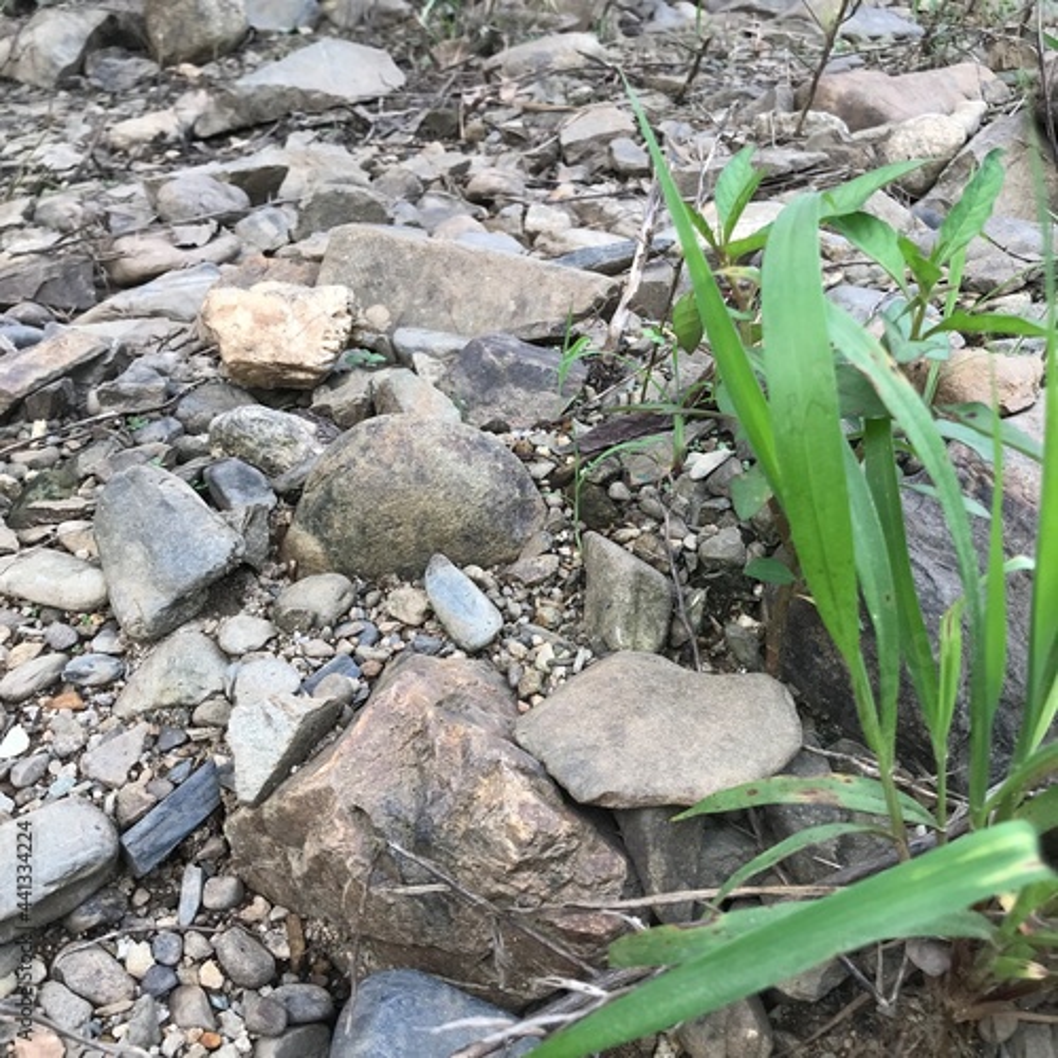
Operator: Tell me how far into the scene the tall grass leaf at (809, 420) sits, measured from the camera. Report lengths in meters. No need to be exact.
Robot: 0.68
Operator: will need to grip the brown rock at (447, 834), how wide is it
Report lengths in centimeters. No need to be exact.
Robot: 17
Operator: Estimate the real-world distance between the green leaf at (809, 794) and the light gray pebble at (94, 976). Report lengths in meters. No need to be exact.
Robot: 0.35
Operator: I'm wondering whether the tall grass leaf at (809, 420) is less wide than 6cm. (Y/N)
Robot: Y.
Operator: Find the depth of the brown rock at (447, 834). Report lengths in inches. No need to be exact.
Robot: 32
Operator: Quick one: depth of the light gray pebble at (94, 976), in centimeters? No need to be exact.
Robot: 82
